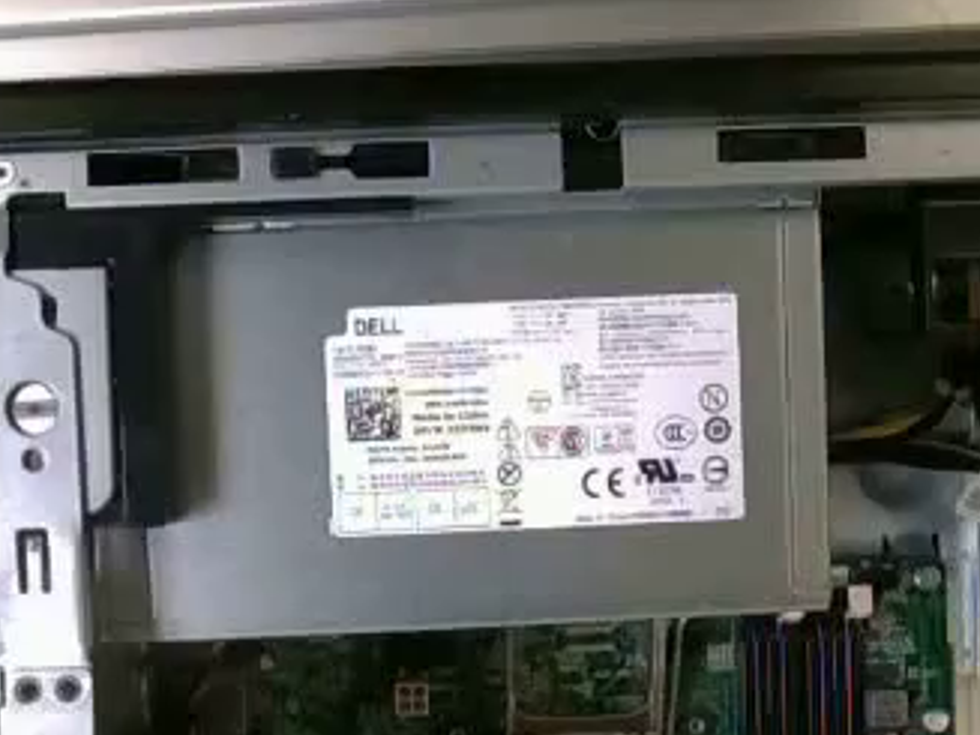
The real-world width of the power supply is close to 3.0 inches.
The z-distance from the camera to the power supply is 8.7 inches.
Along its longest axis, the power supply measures 4.8 inches.
